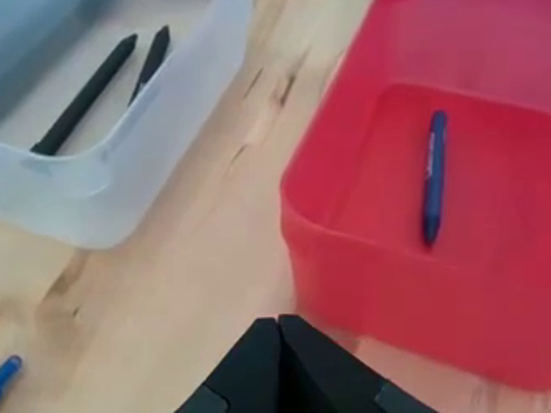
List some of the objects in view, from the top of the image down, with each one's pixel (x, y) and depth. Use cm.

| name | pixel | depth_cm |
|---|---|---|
| black pen | [159, 47] | 32.8 |
| black pen | [63, 128] | 28.6 |
| blue pen | [437, 129] | 27.8 |

